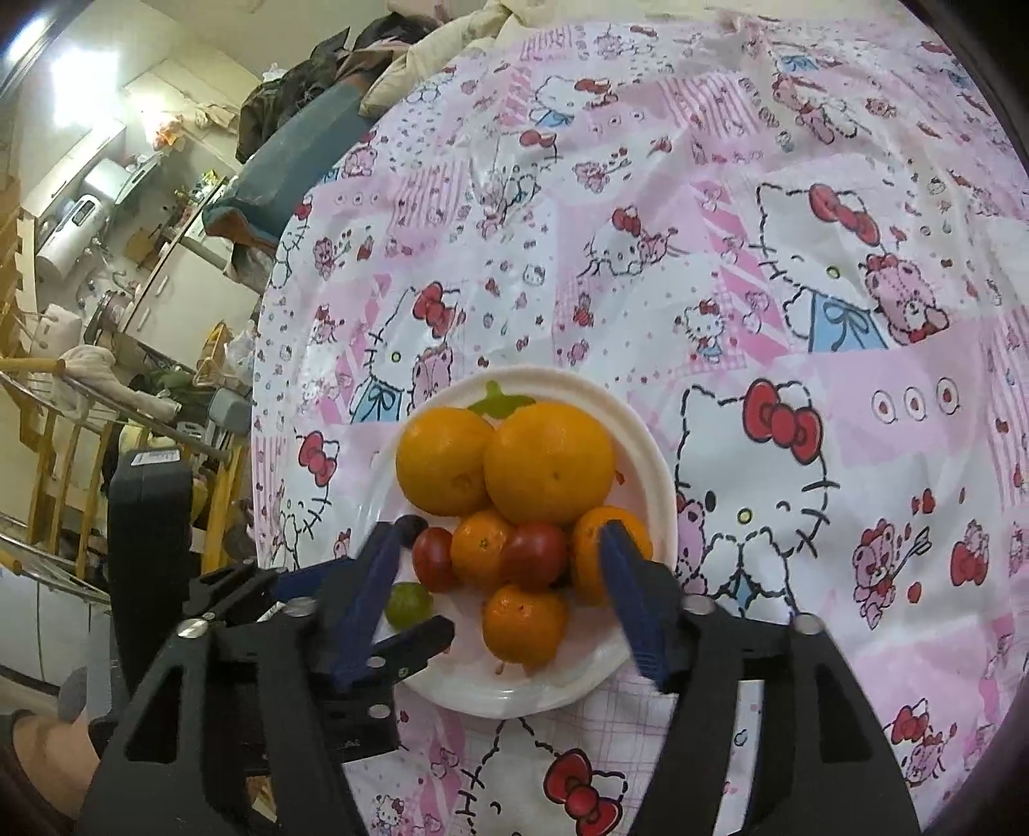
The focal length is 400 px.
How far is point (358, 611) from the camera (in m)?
0.08
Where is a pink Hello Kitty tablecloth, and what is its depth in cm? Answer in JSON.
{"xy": [804, 258], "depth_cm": 16.5}
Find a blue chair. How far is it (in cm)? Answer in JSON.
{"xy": [283, 174], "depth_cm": 39.5}
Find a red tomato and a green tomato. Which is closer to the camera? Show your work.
Red tomato: at (534, 554), depth ≈ 16.6 cm
Green tomato: at (407, 605), depth ≈ 20.3 cm
Comparison: 16.6 < 20.3
Answer: red tomato
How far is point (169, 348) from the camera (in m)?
1.66
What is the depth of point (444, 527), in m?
0.24
